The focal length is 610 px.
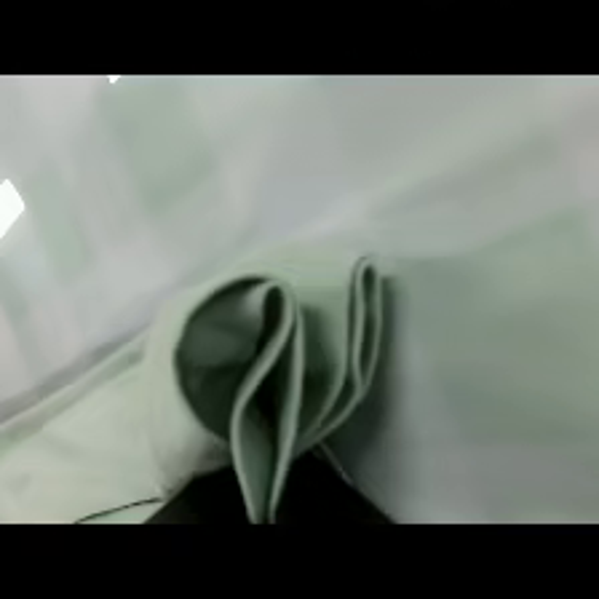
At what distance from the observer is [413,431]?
0.16 m

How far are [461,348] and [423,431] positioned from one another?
2.6 cm

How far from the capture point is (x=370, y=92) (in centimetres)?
13.4

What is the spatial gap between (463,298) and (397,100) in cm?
4.5

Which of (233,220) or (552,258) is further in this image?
(233,220)

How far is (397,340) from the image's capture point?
0.493 ft

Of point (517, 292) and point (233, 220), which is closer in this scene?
point (517, 292)

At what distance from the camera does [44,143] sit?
0.23m

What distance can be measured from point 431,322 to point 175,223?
0.292 ft

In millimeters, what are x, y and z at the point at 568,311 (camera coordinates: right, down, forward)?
(60, -4, 120)

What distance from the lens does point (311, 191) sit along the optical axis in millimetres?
154

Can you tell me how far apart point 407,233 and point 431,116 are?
0.03m

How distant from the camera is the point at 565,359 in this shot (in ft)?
0.40

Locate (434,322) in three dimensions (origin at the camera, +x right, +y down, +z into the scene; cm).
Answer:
(4.0, -0.2, 14.2)

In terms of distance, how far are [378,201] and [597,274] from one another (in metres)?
0.05

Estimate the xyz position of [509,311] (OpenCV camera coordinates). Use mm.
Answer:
(52, -4, 128)

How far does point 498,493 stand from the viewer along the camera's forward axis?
144mm

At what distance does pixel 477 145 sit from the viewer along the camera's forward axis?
12.1cm

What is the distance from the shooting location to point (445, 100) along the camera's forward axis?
0.12 meters
